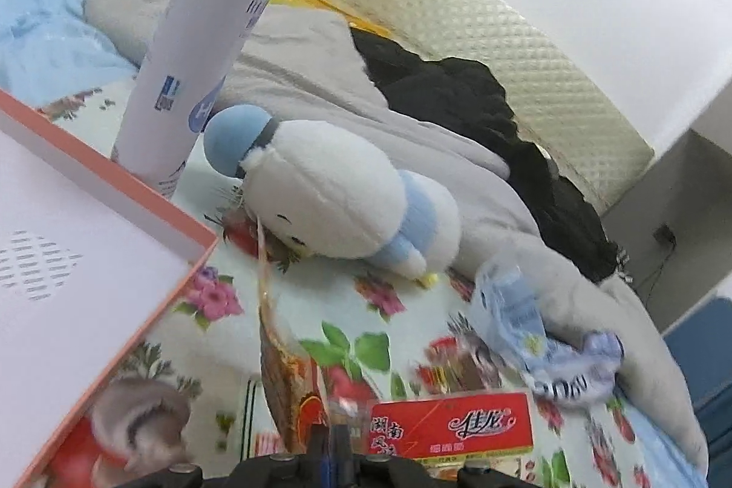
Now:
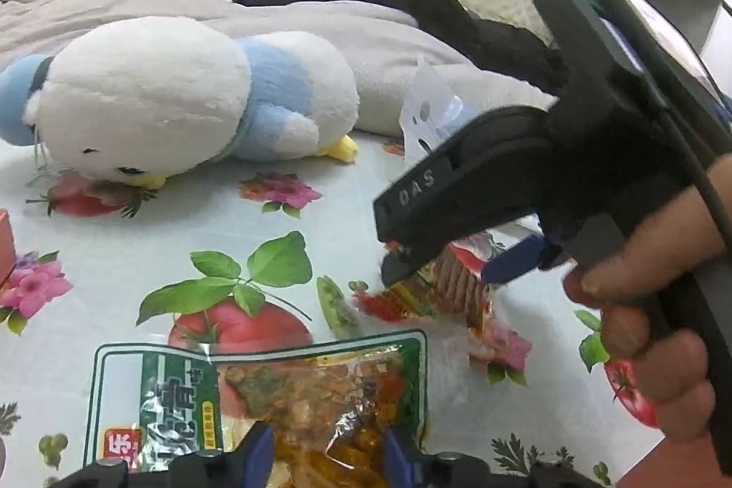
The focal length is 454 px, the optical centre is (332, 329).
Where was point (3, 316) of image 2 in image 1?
[191, 310]
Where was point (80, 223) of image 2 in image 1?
[248, 260]
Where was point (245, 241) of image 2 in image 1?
[354, 327]
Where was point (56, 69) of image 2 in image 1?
[285, 145]
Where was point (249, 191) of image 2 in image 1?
[360, 287]
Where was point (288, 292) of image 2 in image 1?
[375, 375]
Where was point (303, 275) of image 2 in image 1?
[384, 367]
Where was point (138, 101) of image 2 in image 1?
[337, 208]
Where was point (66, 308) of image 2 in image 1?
[239, 326]
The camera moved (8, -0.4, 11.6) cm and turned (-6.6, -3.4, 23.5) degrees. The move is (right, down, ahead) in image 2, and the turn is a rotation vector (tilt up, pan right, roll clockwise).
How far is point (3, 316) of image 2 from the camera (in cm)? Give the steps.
Same point in image 1: (191, 310)
Lens distortion: too large to triangulate
Depth by eye ≈ 17.9 cm
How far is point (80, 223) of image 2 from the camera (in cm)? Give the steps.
Same point in image 1: (248, 260)
Lens distortion: too large to triangulate
Depth by eye ≈ 23.7 cm
